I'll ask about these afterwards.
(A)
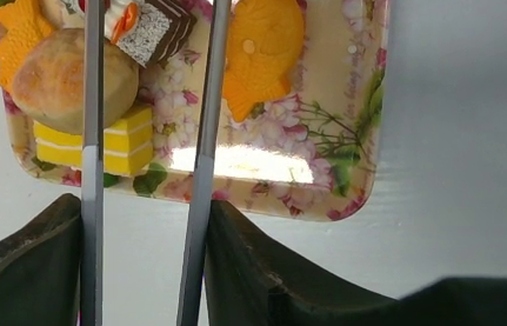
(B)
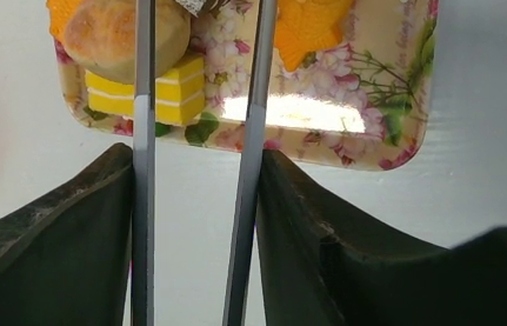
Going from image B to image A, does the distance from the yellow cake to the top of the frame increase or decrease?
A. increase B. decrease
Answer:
A. increase
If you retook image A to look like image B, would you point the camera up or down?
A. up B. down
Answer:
B. down
